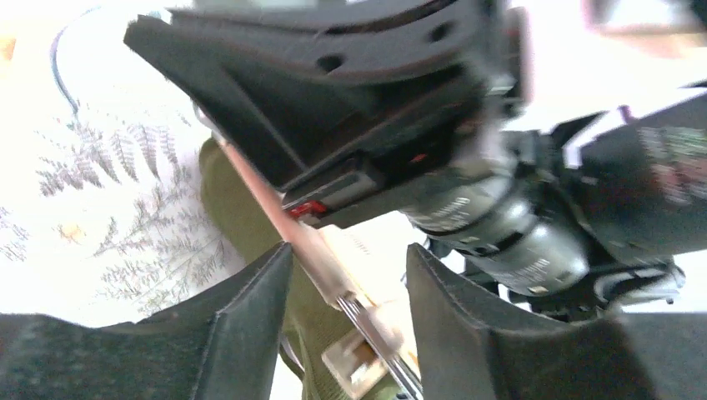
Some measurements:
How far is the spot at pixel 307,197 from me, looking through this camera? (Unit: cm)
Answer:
The spot at pixel 307,197 is at a depth of 13.4 centimeters.
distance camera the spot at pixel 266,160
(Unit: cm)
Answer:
From the lens, the spot at pixel 266,160 is about 14.1 centimeters away.
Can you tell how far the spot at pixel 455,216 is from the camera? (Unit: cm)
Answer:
The distance from the camera to the spot at pixel 455,216 is 13.4 centimeters.
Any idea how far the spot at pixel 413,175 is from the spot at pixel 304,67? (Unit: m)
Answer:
The distance separating the spot at pixel 413,175 and the spot at pixel 304,67 is roughly 0.044 meters.
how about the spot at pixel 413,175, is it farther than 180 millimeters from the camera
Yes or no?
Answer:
no
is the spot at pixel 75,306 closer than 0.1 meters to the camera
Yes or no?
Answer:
no
